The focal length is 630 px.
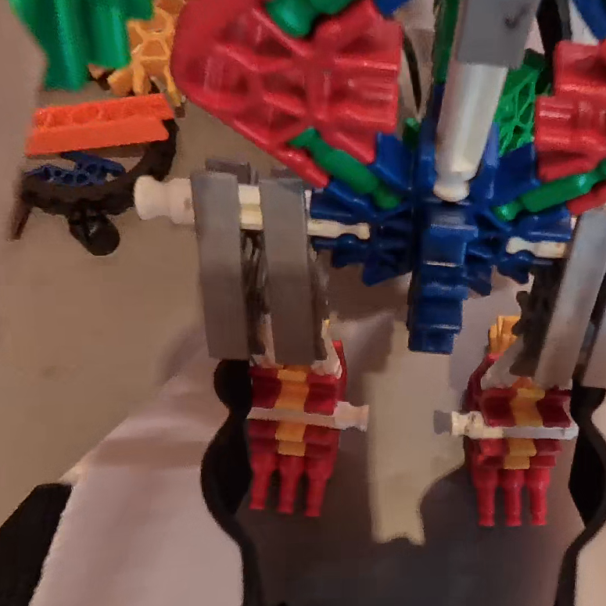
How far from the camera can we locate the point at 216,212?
0.309ft

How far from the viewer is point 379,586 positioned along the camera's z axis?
0.455 ft

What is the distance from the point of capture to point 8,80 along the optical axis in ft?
0.163

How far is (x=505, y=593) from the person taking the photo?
0.443 feet

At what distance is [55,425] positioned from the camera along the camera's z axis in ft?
0.522

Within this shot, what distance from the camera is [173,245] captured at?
0.565ft

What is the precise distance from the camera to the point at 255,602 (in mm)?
71
